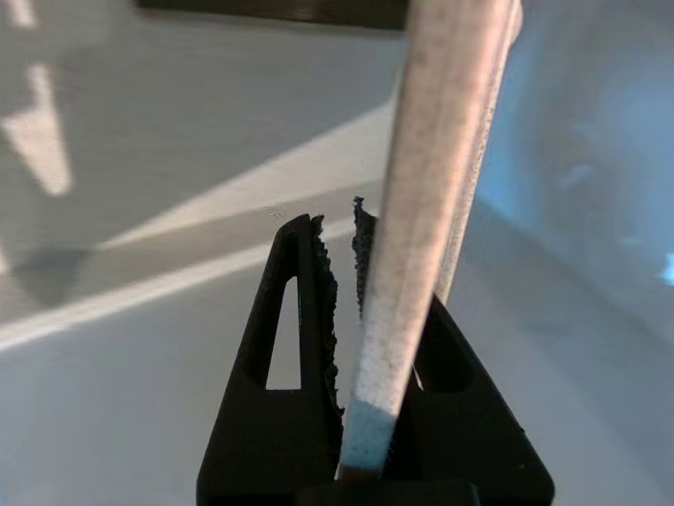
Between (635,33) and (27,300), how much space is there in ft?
1.954

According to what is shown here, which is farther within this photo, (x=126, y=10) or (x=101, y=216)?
(x=101, y=216)

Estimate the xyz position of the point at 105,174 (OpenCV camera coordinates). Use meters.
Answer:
(-0.139, -0.047, 0.299)

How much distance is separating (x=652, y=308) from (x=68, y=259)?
1.974 ft

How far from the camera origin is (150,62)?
0.272 meters

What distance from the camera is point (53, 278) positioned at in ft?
1.020

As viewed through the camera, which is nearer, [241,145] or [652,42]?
[241,145]

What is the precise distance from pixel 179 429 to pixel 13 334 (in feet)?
0.367

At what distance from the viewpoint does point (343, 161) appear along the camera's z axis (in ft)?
1.600

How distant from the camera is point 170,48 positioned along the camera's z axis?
275 mm

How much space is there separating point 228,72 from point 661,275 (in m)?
0.520

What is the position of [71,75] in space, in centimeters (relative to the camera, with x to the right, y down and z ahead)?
(-13.1, -8.8, 24.4)

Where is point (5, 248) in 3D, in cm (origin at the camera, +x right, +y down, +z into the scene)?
(-19.3, -0.3, 28.3)

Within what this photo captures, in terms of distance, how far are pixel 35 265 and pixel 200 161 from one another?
0.126 m

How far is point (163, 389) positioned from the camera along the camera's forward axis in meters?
0.317

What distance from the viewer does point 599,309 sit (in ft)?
1.995

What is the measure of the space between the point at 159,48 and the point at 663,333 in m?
0.605

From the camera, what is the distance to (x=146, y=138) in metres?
0.304

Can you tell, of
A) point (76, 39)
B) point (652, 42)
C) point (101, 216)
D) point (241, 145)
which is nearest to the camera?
point (76, 39)

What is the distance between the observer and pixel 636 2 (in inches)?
21.03

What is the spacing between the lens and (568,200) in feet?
2.052

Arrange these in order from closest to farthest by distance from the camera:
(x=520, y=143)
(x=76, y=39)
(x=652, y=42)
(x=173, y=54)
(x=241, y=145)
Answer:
(x=76, y=39), (x=173, y=54), (x=241, y=145), (x=652, y=42), (x=520, y=143)

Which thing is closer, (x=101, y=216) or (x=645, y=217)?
(x=101, y=216)
